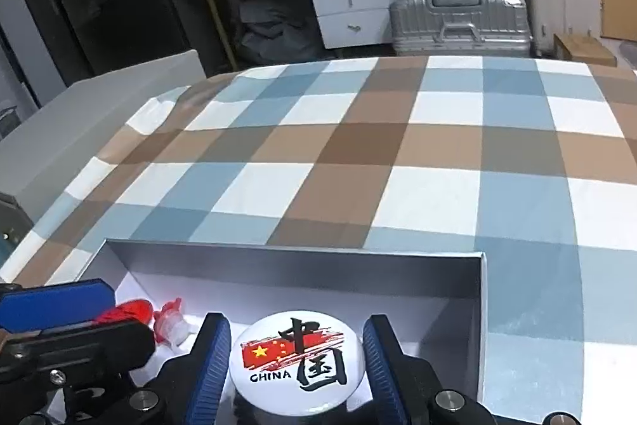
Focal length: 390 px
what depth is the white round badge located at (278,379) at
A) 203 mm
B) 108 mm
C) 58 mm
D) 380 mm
B) 108 mm
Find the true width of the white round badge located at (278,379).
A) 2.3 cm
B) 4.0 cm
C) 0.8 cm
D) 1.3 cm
B) 4.0 cm
